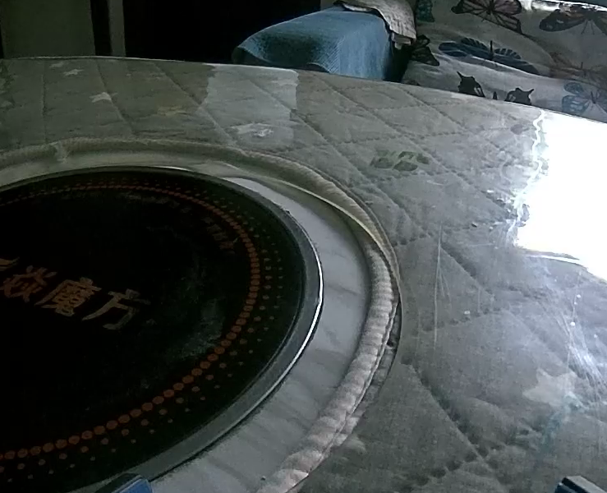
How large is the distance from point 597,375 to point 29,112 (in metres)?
0.440

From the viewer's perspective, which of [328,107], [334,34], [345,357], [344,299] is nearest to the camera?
[345,357]

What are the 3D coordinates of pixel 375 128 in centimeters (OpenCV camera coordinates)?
(4.6, -7.8, 39.7)

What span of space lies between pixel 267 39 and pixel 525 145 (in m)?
1.002

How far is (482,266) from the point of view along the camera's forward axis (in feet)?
0.825

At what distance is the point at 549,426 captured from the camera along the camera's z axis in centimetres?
17.1

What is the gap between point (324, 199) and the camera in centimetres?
30.7

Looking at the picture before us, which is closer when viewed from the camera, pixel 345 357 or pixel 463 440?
pixel 463 440

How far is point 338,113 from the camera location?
0.420 meters

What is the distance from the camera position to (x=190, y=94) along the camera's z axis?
46.1 centimetres

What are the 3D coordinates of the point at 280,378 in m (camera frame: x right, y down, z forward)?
(-0.008, 0.043, 0.198)

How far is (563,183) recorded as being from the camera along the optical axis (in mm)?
333

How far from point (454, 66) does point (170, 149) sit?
1.306 m

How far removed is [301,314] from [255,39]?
3.859 feet

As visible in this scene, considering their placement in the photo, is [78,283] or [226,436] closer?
[226,436]

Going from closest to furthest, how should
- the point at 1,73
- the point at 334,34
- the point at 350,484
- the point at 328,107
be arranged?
the point at 350,484 < the point at 328,107 < the point at 1,73 < the point at 334,34

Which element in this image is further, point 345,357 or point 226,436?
point 345,357

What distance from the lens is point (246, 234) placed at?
0.918 ft

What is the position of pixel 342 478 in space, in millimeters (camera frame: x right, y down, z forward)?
(10, 63, 157)

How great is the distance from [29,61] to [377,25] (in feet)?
3.422

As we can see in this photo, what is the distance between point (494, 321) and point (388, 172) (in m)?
0.137

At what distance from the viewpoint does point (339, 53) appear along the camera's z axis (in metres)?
1.286

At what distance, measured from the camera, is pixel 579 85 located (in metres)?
1.486
